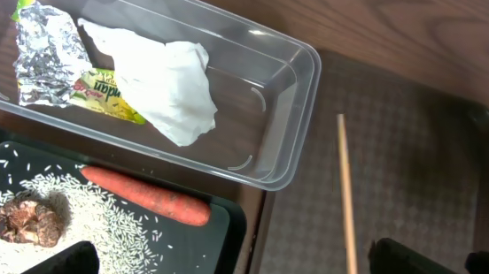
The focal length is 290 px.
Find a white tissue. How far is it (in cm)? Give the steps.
Location: (166, 78)
Endpoints: (120, 90), (199, 43)
Span in pixels = √((199 − 120)² + (90 − 43)²) = 92 px
Actual span ≈ 9.4 cm
Depth = focal length × actual span / span in pixels = 290 × 9.4 / 92 = 29.6 cm
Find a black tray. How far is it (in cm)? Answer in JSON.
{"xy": [238, 237], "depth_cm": 30.0}
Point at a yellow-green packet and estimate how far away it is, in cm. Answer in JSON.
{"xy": [109, 87], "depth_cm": 29.9}
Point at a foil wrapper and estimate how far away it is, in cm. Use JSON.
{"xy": [42, 42], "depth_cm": 27.9}
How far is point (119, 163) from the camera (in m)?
0.306
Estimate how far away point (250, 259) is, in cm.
31.5
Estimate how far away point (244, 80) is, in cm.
33.8
